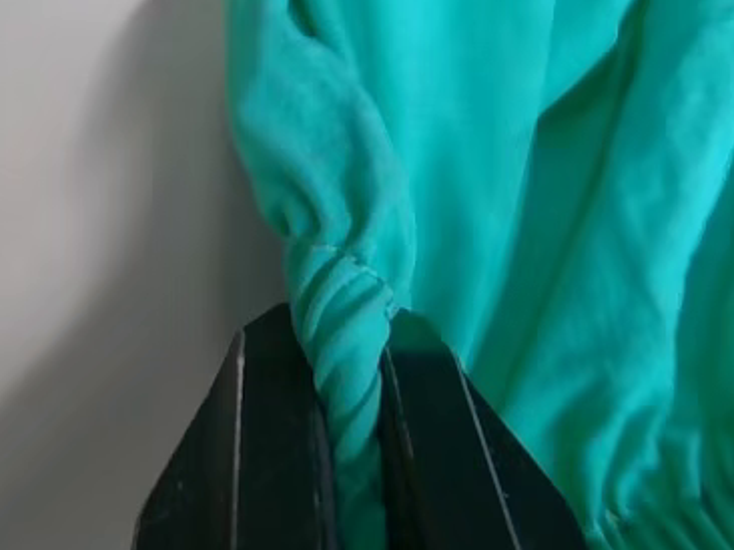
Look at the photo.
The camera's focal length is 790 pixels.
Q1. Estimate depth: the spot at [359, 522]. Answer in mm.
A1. 66

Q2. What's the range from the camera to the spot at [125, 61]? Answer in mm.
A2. 94

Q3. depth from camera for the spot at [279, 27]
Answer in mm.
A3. 84

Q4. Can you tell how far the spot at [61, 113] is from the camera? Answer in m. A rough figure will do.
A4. 0.09

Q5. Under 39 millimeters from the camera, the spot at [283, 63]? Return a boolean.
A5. False

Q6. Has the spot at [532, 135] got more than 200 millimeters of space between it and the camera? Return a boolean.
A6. False

